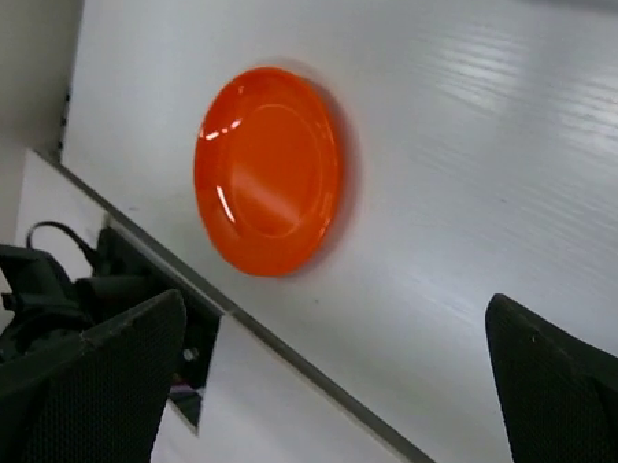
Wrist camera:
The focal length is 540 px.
The estimated depth of the surface at column 507, row 214 from the camera is 289 mm.
Given the surface at column 615, row 271 and the surface at column 107, row 447, the farther one from the lens is the surface at column 615, row 271.
A string stretched from the surface at column 572, row 152 to the surface at column 107, row 447 would measure 248 mm.
Measured from the camera, the surface at column 15, row 296 is 396 mm away.
The surface at column 570, row 211 has a depth from the camera of 266 mm.
Comparing how far the surface at column 91, row 97 and the surface at column 572, row 152 are from the camera, the nearer is the surface at column 572, row 152.
The distance from the surface at column 15, row 296 to the surface at column 507, row 214 is 338 mm.
